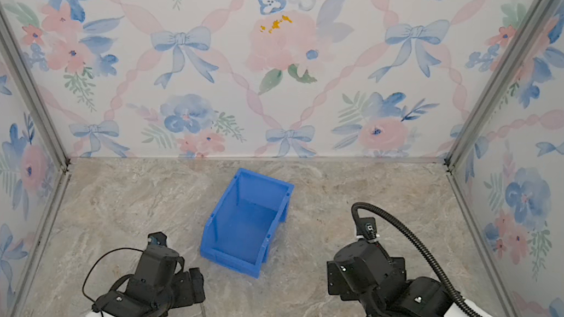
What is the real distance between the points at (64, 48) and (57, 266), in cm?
53.1
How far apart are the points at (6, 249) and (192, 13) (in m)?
0.703
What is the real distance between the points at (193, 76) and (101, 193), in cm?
41.7
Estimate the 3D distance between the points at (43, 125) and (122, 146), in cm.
21.9
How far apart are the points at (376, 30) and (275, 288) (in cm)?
65.0
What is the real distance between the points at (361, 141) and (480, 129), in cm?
31.1
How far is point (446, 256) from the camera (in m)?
1.018
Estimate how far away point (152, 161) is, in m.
1.218
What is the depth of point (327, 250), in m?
1.035
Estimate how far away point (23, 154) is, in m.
1.061
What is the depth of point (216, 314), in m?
0.925
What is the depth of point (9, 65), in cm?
97.3
